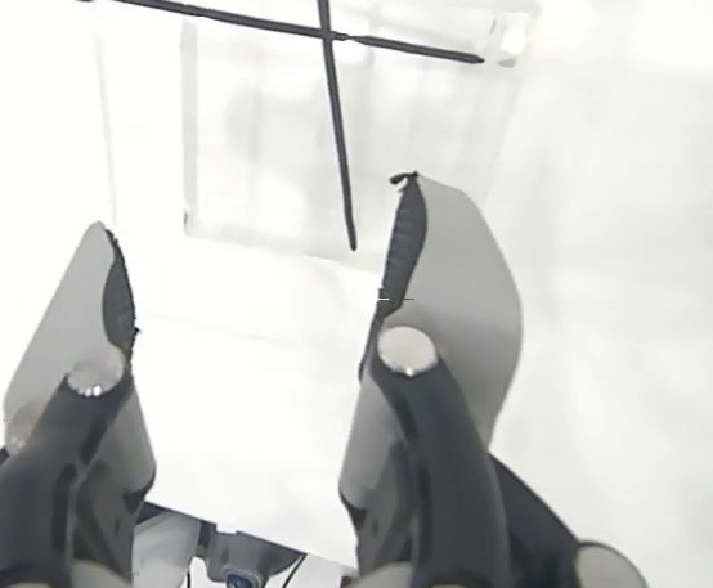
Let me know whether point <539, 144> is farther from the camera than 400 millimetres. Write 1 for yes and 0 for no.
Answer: 0
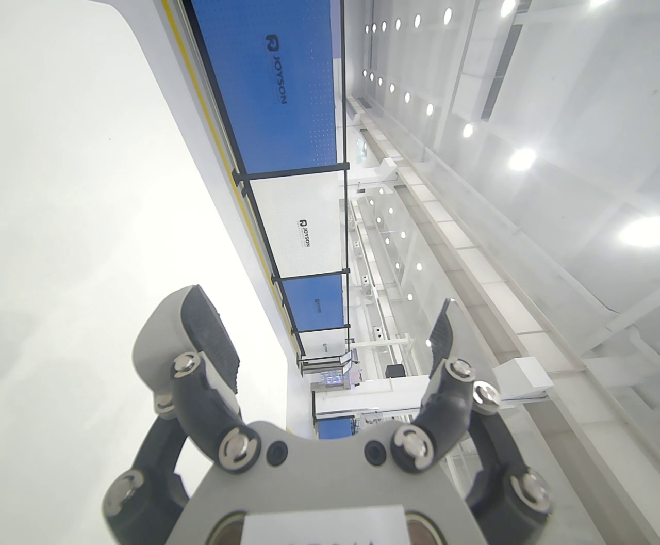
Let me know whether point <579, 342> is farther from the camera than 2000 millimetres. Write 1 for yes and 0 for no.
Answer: 1
